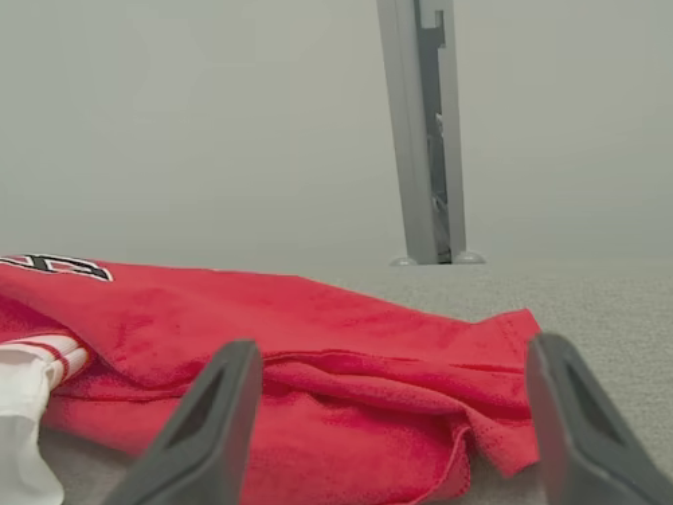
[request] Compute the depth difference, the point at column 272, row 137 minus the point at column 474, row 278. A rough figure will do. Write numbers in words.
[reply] twelve inches
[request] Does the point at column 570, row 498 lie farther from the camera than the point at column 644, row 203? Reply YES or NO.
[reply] NO
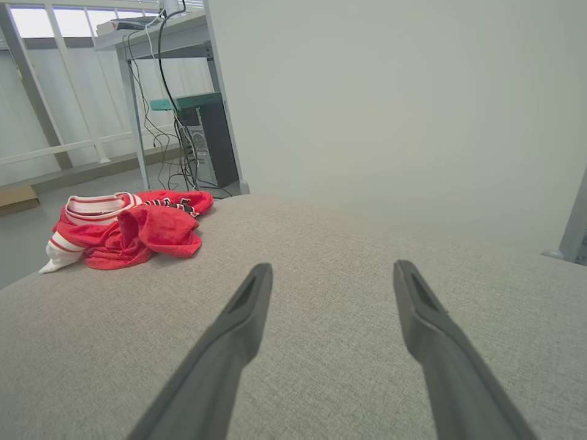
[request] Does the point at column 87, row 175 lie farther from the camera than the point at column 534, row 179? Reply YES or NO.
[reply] YES
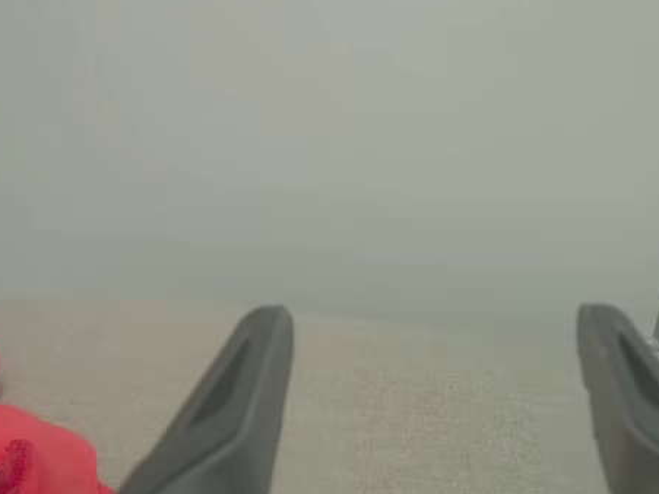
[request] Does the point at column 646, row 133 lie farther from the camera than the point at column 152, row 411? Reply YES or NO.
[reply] YES
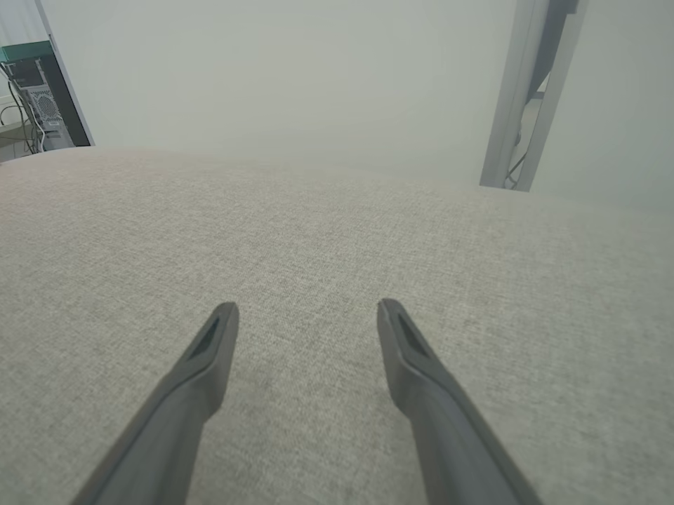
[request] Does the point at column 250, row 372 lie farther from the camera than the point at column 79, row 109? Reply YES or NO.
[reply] NO
